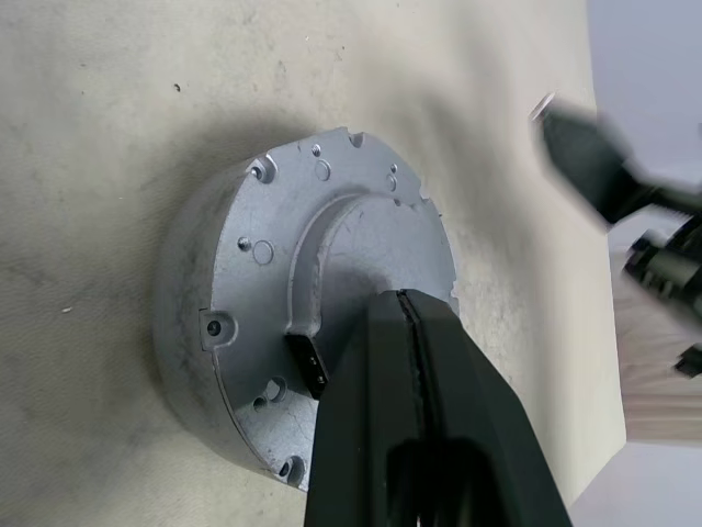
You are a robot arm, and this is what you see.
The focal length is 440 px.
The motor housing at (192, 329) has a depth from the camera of 8.6 centimetres.
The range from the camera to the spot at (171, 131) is 10.9 centimetres.
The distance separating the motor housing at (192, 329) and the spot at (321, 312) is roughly 2.6 centimetres.
